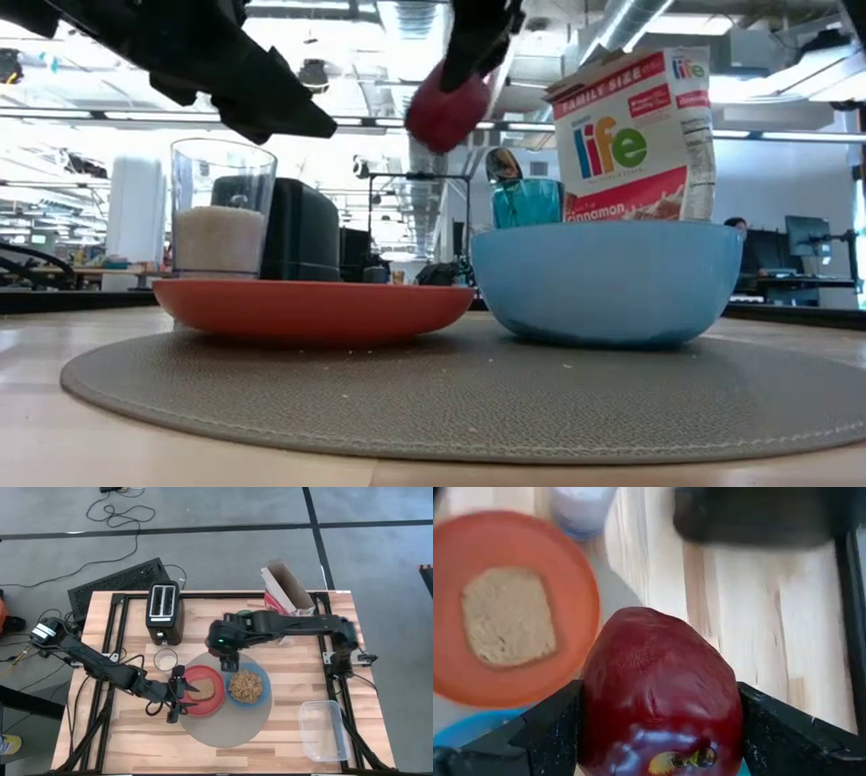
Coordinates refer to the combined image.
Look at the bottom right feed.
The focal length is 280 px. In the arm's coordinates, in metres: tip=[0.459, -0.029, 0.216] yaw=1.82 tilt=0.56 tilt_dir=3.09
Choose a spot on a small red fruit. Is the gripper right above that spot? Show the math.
Small red fruit: at (654, 704)
Where the gripper would land: (661, 693)
Gap right in the picture ≈ -0.011 m
Gap up in the picture ≈ -0.002 m
Picture right, in the arm's axes = (cos(yaw), sin(yaw)) = (cos(1.82), sin(1.82)) = (-0.247, 0.969)
Picture up, in the arm's axes = (-sin(yaw), cos(yaw)) = (-0.969, -0.247)
Move = gap right · picture right + gap up · picture up = -0.011 · (-0.247, 0.969) + (-0.002) · (-0.969, -0.247) = (0.005, -0.010) m
Target = tip + move = (0.459, -0.029) + (0.005, -0.010) = (0.464, -0.039) m
Distance to move = √(0.005² + (-0.010)²) = 0.011 m
Lined up (within 0.02 m)? 0.011 < 0.02, so yes
